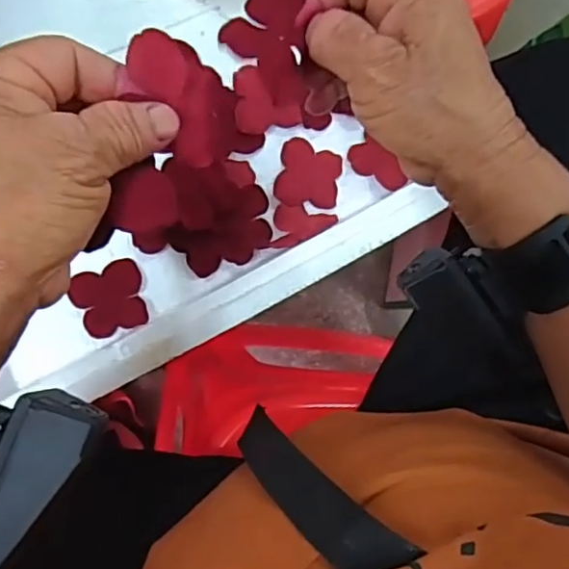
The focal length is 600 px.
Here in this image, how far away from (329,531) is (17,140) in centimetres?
18.2

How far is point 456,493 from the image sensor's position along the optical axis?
9.73 inches

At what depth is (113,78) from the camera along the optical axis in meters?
0.244

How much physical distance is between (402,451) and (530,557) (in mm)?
108

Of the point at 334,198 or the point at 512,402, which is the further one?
the point at 334,198

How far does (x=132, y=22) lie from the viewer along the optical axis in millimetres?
446

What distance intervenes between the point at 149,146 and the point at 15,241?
0.068 meters

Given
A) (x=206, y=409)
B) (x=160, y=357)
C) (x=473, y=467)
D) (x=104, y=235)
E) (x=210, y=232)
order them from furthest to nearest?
(x=206, y=409)
(x=210, y=232)
(x=160, y=357)
(x=473, y=467)
(x=104, y=235)

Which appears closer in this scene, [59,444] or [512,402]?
[59,444]

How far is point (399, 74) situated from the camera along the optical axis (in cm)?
24.9

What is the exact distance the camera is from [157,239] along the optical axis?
16.95 inches

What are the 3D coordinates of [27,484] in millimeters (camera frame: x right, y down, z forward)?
(-92, 72, 212)

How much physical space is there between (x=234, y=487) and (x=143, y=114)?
21.3 centimetres

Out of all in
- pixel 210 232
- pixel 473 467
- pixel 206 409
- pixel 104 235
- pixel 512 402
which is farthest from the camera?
pixel 206 409

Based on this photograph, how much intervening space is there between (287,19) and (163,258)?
210 mm

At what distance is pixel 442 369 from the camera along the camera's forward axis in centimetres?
36.7

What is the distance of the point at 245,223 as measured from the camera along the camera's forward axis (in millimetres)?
440

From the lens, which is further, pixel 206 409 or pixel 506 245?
pixel 206 409

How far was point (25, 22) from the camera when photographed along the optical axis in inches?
17.06

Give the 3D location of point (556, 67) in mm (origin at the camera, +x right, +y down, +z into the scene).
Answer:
(193, -152, 437)

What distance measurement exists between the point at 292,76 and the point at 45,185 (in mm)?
121

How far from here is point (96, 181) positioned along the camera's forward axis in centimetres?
22.6

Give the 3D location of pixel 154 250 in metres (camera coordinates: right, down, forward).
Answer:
(-0.093, -0.023, 0.433)
